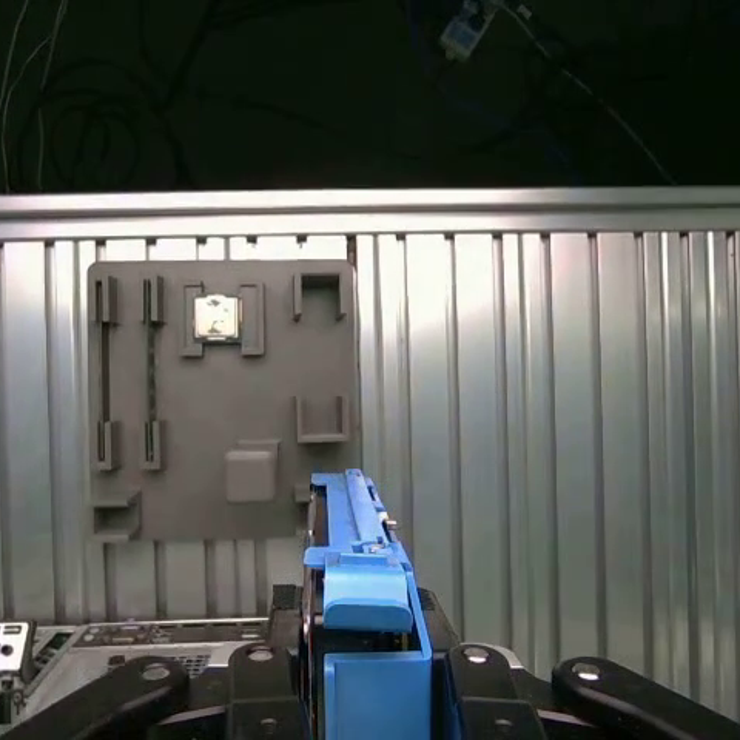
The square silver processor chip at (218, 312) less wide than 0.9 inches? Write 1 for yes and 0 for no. 0
